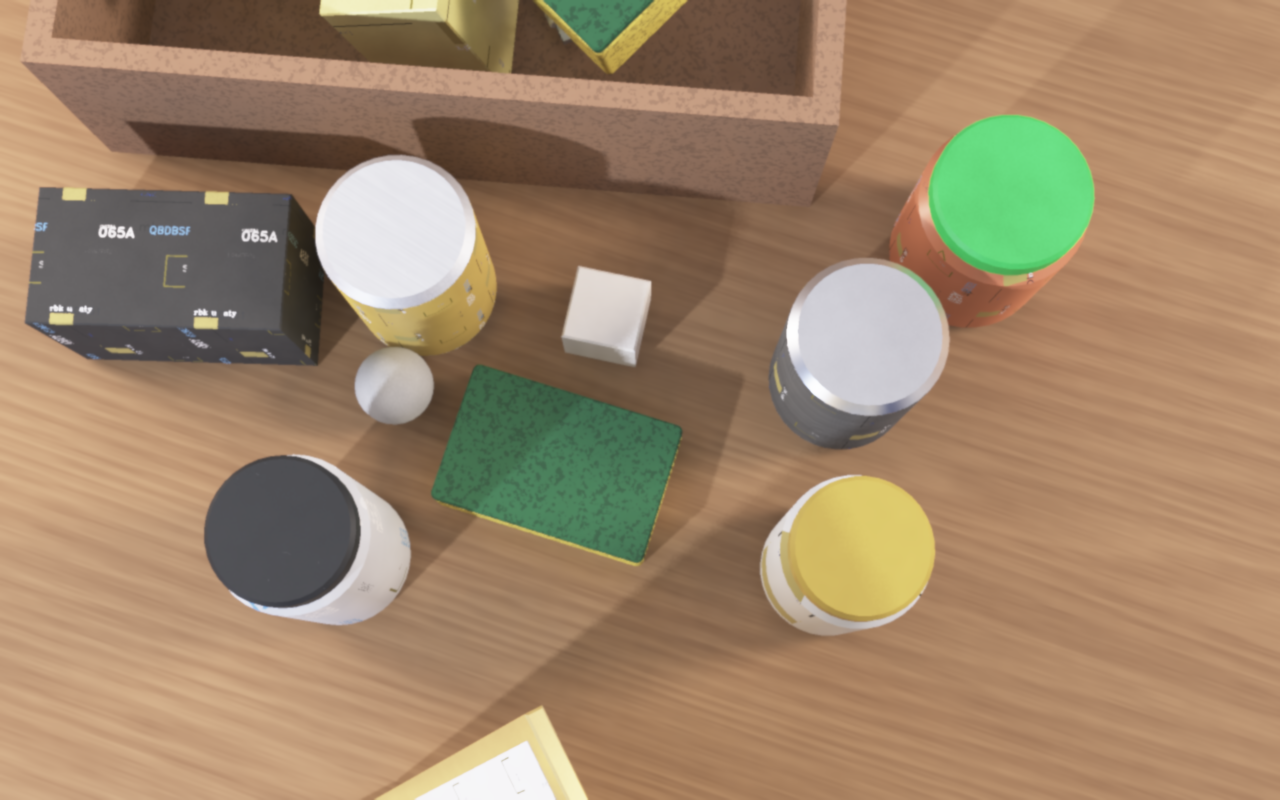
The spot at pixel (238,534): less than 14 inches from camera? (Y/N)
N.
What depth does the camera see the block at (606,316) at? Give it in inches. Answer in a sentence.
Along the camera's viewing axis, the block at (606,316) is 29.4 inches out.
Can you see whether the spot at pixel (1204,275) or the spot at pixel (179,59) is farther from the camera? Answer in a sentence.
Given the spot at pixel (1204,275) and the spot at pixel (179,59), the farther one from the lens is the spot at pixel (1204,275).
how far away is the can at (857,352) from the camera in this shot
Give it in inches. Answer in a sentence.
Looking through the camera, the can at (857,352) is about 26.3 inches away.
Check which of the spot at pixel (381,349) and the jar at (305,541) is farther from the camera. Answer in a sentence.
For the spot at pixel (381,349) versus the jar at (305,541), the deeper object is the spot at pixel (381,349).
Distance to the spot at pixel (367,493) exceeds distance to the spot at pixel (513,792) by how much? Give it in inches. Answer in a sentence.
The depth gap between the spot at pixel (513,792) and the farther spot at pixel (367,493) is 4.0 inches.
Quick one: depth of the spot at pixel (883,440)? Give it in inches. Answer in a sentence.
From where the picture was taken, the spot at pixel (883,440) is about 30.4 inches away.
Find the real distance, not the image one, between the spot at pixel (883,440) and the block at (606,316). Give it in inches. Answer in a sentence.
Measured point to point, the spot at pixel (883,440) and the block at (606,316) are 6.3 inches apart.
